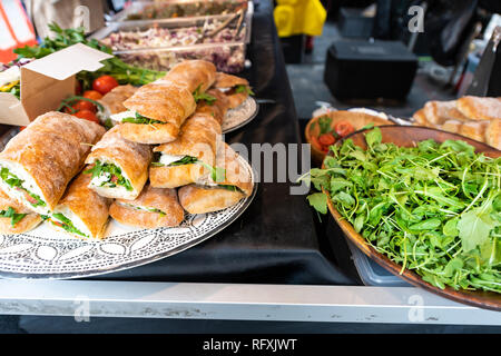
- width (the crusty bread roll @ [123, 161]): 7.9 cm
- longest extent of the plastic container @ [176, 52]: 36.8 cm
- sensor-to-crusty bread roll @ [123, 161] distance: 43.7 cm
